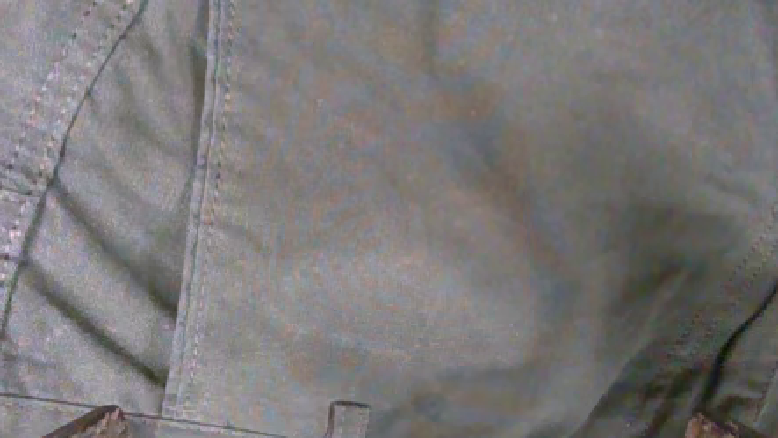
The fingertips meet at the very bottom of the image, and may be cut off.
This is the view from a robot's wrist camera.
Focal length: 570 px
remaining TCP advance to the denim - 0.112 metres
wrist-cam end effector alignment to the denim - right 0.031 metres, then up 0.003 metres
